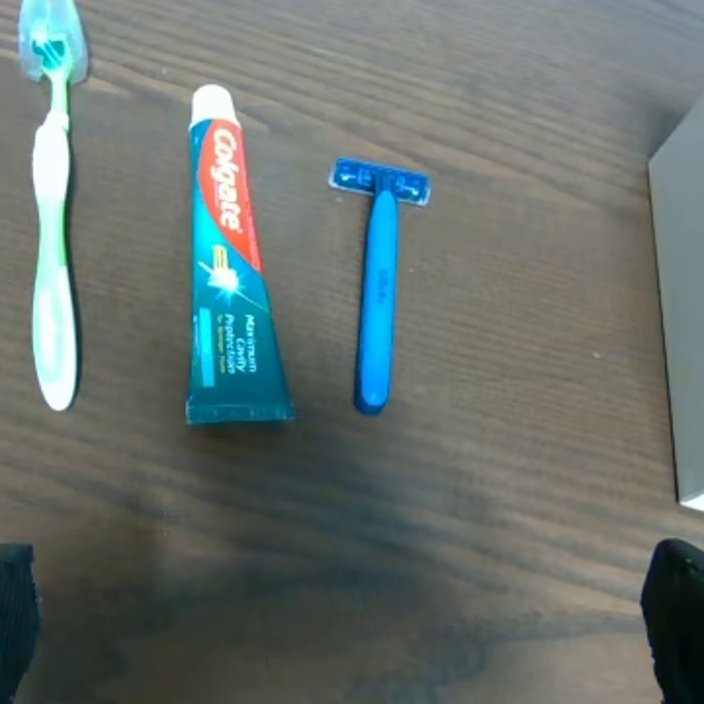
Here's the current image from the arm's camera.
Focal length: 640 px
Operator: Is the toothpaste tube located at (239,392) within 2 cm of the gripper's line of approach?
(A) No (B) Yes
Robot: (A)
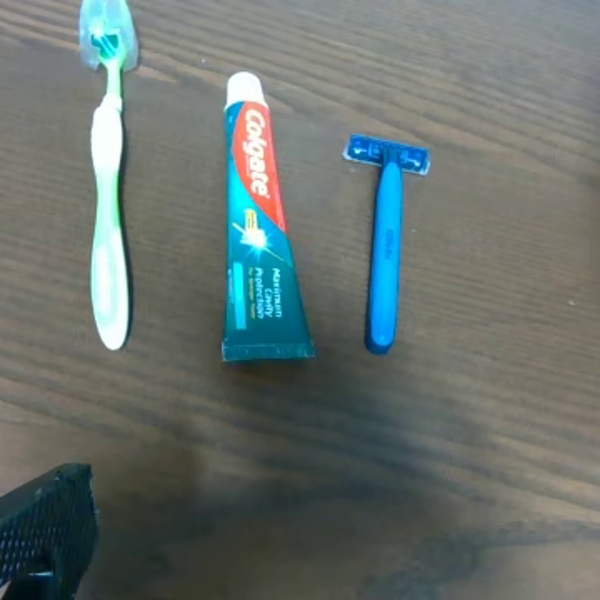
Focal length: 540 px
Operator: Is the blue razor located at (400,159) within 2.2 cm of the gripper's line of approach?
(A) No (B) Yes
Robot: (A)
